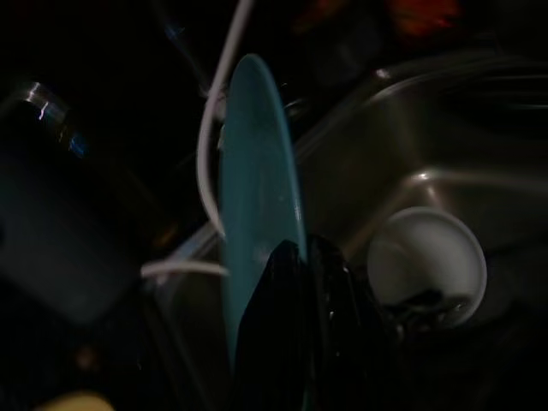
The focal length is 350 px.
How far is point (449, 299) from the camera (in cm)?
42.9
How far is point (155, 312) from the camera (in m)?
0.385
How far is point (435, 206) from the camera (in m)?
0.557
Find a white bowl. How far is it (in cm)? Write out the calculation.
Pixel: (428, 266)
Edge pixels: (417, 207), (436, 330)
Apparent size = √((436 − 417)² + (330 − 207)²) = 124 px
True size ≈ 15.2 cm
Distance = focal length × true size ÷ apparent size = 350 × 15.2 ÷ 124 = 42.9 cm
